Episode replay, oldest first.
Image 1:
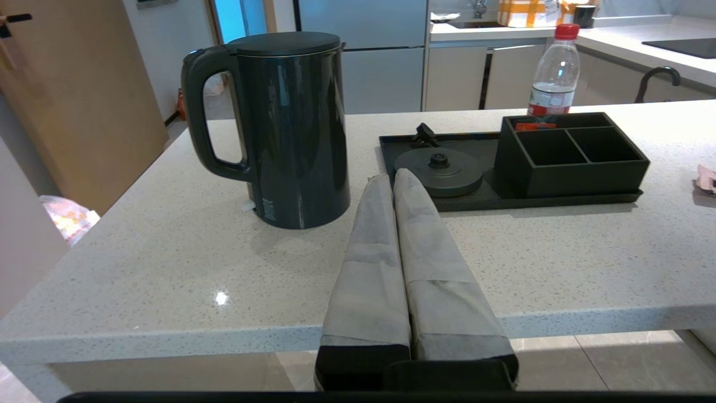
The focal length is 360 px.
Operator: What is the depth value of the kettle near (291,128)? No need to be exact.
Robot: That's 0.4 m.
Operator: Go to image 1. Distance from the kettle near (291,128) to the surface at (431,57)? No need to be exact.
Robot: That's roughly 1.9 m.
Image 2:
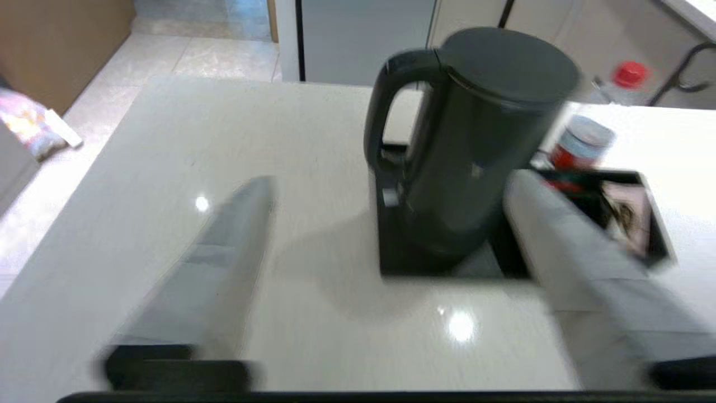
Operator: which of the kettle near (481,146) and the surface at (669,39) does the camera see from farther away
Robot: The surface at (669,39), it's more distant.
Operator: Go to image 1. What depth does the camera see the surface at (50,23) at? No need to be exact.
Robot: The camera is 1.9 m from the surface at (50,23).
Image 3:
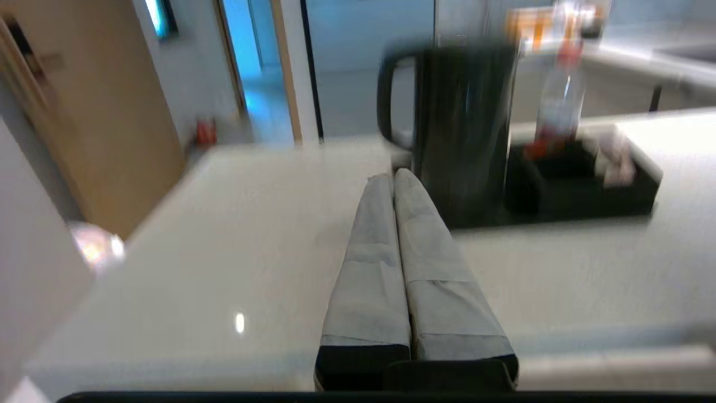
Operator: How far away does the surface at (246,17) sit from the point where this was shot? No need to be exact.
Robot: Roughly 4.8 m.
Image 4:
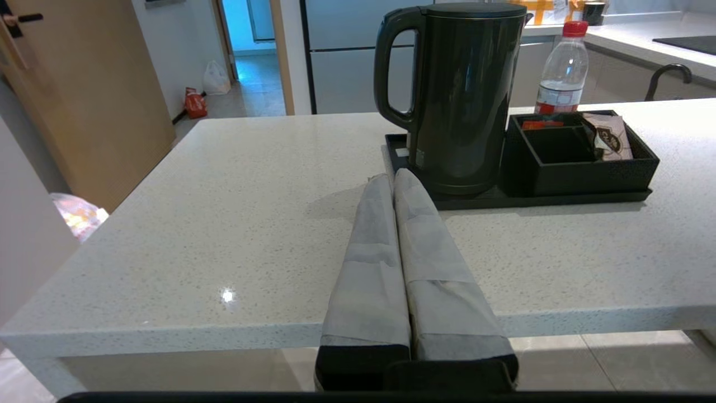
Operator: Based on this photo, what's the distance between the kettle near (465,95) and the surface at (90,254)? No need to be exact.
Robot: roughly 0.5 m
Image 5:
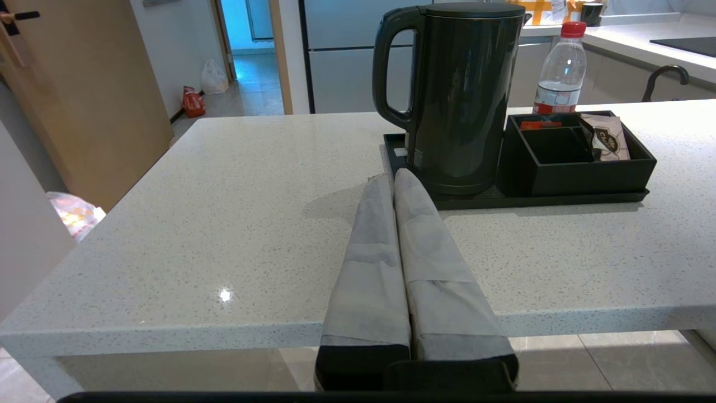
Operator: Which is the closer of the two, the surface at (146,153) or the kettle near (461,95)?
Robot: The kettle near (461,95) is in front.
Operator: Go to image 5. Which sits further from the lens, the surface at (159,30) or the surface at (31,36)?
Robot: The surface at (159,30), by depth.
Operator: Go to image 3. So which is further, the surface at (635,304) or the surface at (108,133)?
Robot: The surface at (108,133), it's more distant.
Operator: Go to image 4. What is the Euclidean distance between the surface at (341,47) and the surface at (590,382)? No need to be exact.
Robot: Close to 1.8 m.
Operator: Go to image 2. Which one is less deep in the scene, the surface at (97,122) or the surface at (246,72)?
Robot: The closer one is the surface at (97,122).
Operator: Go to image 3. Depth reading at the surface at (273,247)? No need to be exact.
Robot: Its depth is about 0.5 m.
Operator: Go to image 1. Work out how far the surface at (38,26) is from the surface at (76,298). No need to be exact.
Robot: The distance is about 2.1 m.
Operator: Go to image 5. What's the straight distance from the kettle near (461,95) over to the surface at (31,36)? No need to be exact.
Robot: I get 2.2 m.
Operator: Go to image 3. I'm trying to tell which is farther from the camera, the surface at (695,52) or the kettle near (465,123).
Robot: The surface at (695,52), it's more distant.
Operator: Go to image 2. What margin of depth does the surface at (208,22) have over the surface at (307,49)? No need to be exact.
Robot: Looks like 0.9 m.
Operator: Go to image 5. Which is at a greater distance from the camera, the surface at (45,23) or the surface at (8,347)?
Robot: That would be the surface at (45,23).
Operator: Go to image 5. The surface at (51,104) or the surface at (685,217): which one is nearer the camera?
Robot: That's the surface at (685,217).
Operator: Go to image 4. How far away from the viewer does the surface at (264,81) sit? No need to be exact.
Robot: 4.9 m from the camera.
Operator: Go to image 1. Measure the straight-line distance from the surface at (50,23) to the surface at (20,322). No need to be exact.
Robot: Roughly 2.2 m in a straight line.
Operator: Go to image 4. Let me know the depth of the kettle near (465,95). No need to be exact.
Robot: Looks like 0.5 m.
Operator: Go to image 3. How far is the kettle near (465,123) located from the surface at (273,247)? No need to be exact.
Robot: Somewhere around 0.3 m.
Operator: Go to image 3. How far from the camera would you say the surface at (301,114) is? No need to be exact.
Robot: Close to 2.2 m.
